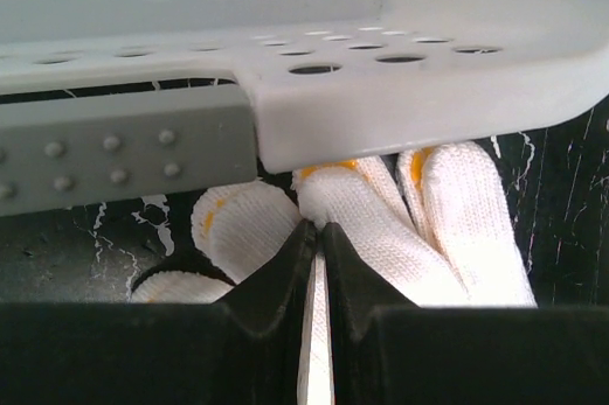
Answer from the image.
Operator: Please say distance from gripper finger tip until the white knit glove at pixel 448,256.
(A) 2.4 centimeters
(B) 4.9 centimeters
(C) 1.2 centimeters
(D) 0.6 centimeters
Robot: B
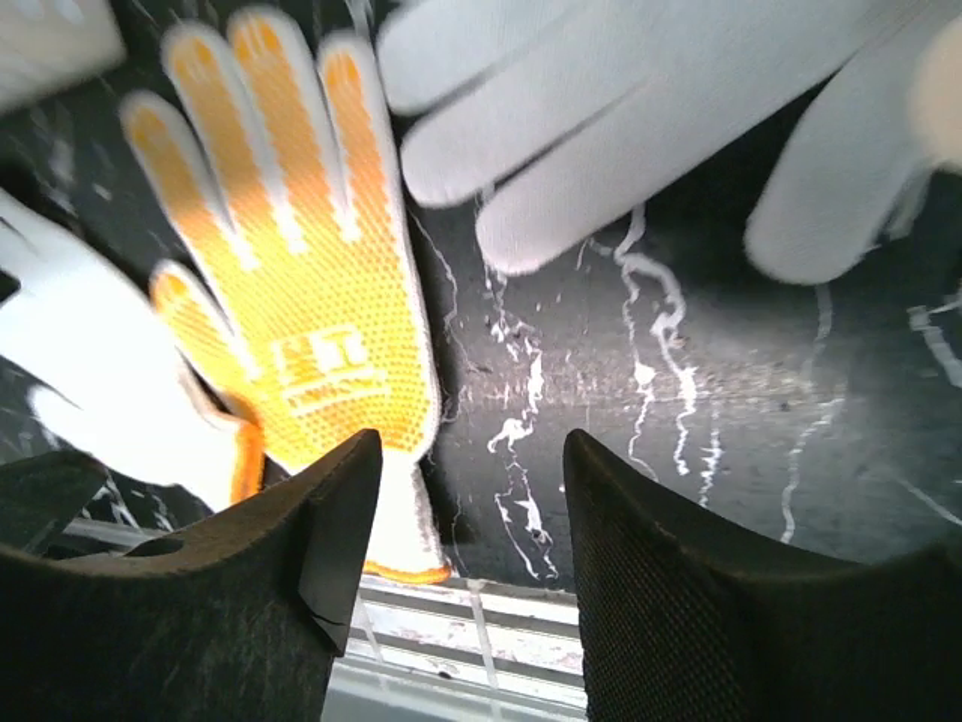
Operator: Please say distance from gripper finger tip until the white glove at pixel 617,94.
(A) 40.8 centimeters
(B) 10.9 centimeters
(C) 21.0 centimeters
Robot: B
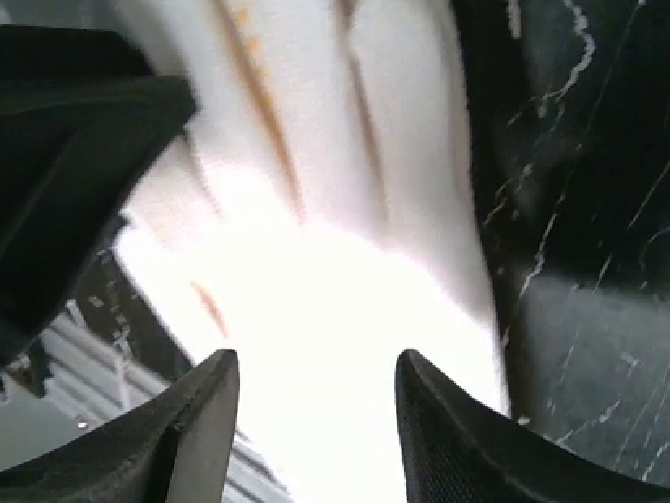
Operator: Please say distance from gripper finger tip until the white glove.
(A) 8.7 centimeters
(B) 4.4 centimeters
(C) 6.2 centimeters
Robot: B
